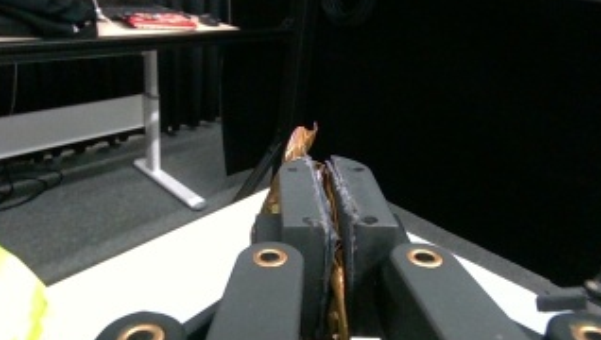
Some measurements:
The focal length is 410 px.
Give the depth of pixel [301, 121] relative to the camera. 1.680 m
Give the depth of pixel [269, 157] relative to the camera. 1.696 m
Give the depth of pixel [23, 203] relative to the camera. 1.601 m
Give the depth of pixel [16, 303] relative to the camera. 0.195 m
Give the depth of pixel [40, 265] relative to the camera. 1.327 m
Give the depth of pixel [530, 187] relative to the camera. 1.201 m
